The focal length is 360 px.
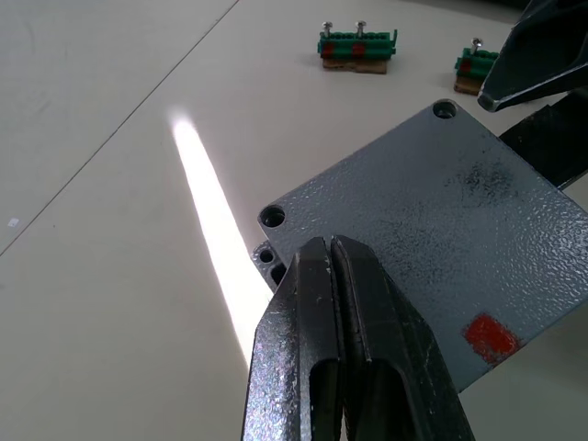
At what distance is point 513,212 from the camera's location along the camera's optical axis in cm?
10.5

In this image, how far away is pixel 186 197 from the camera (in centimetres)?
18.6

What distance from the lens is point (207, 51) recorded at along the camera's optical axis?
24.5 cm

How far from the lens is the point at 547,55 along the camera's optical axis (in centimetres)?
8.4

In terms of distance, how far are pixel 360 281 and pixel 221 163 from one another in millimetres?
139

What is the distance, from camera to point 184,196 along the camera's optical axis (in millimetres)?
186

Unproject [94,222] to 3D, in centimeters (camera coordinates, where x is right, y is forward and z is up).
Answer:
(-10.0, 18.1, -0.2)

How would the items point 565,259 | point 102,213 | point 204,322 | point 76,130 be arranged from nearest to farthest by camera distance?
point 565,259 < point 204,322 < point 102,213 < point 76,130

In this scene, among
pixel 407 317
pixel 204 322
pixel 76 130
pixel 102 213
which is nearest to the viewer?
pixel 407 317

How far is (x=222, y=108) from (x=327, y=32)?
80 mm

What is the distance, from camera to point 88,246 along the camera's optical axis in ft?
0.572

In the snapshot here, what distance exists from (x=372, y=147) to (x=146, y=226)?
0.117m

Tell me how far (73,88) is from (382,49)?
7.92 inches

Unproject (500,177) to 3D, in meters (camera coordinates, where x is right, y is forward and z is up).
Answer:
(0.064, 0.111, 0.013)

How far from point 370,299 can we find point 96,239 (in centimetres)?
15.5

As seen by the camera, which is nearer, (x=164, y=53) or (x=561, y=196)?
(x=561, y=196)

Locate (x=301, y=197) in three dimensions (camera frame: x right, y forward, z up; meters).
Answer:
(0.003, 0.116, 0.007)

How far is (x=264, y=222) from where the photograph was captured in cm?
11.5

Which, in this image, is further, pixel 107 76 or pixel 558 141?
pixel 107 76

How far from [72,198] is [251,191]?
0.096 m

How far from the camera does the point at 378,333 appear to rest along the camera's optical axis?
62 millimetres

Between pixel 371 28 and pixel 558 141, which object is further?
pixel 371 28

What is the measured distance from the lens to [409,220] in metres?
0.108
